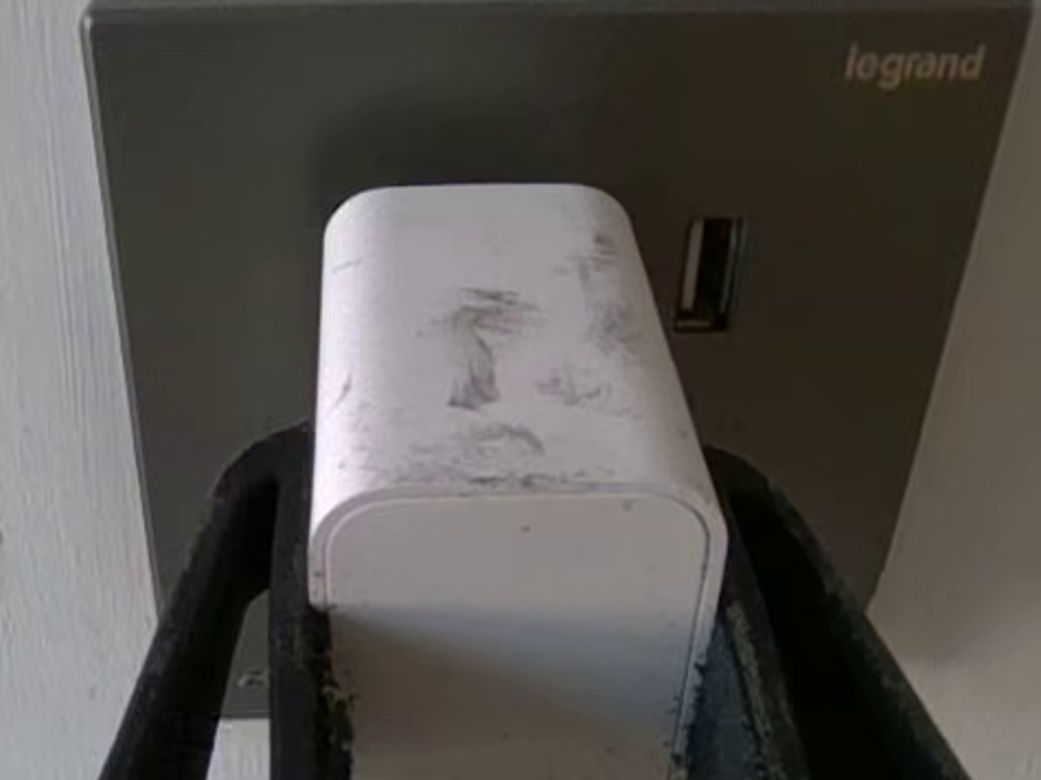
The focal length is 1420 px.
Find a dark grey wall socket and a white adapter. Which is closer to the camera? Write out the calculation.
Dark grey wall socket: at (785, 117), depth ≈ 14.3 cm
White adapter: at (513, 544), depth ≈ 10.5 cm
Compare the depths: 10.5 < 14.3
Closer to the camera: white adapter
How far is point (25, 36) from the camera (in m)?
0.148
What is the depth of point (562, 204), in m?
0.137
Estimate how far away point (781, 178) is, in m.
0.147
